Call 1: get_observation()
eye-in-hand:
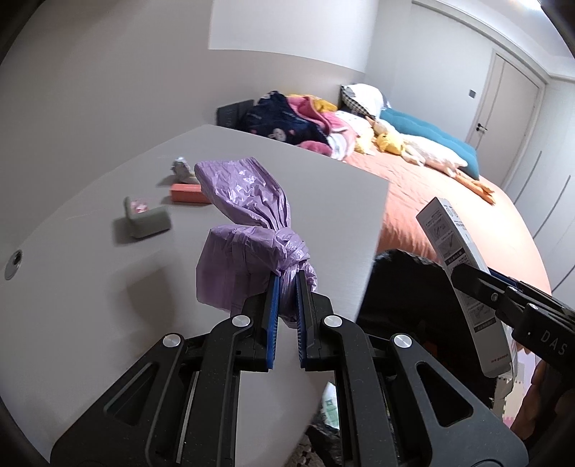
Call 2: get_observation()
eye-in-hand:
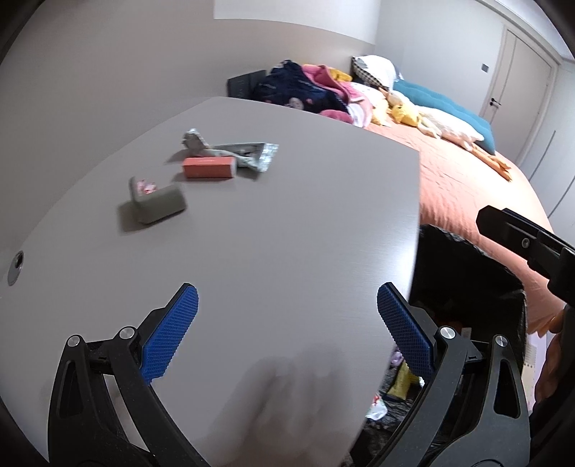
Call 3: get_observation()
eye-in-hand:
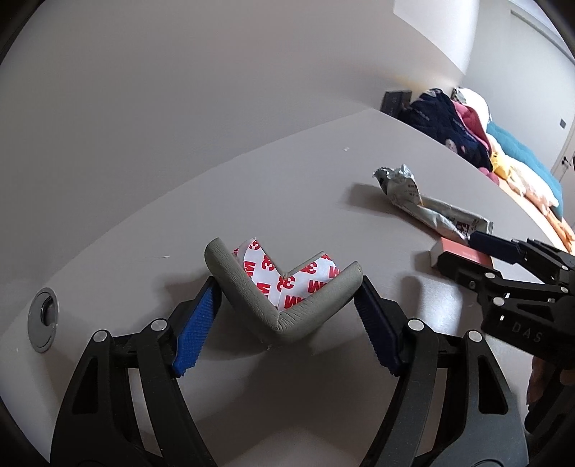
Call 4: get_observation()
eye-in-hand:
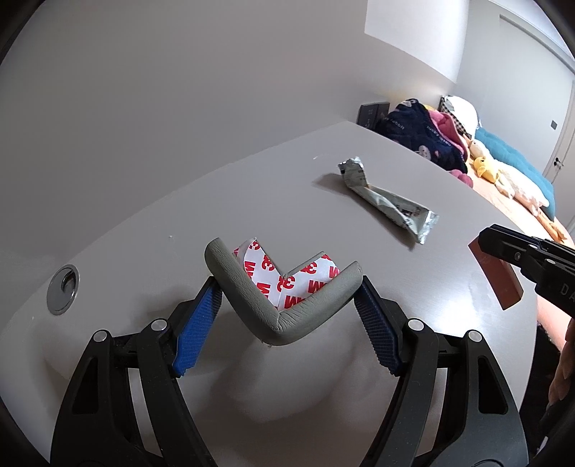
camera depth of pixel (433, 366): 50 mm
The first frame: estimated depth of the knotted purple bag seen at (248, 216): 132 mm
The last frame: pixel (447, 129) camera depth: 457 mm
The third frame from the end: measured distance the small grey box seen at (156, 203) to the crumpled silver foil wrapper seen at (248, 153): 139 mm
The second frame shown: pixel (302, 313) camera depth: 164 mm
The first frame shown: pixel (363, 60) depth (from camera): 1836 mm
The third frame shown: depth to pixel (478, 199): 223 mm
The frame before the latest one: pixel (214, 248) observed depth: 103 mm
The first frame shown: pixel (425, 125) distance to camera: 1585 mm
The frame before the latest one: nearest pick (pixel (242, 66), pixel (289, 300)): pixel (289, 300)
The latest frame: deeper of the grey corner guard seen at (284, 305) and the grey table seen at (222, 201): the grey table
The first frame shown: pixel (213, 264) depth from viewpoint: 120 mm
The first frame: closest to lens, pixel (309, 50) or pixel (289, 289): pixel (289, 289)
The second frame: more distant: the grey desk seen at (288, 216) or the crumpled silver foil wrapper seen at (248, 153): the crumpled silver foil wrapper
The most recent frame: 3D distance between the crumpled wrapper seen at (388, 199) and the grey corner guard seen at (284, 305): 210 mm
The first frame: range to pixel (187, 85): 412 mm
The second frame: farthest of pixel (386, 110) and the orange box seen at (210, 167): pixel (386, 110)
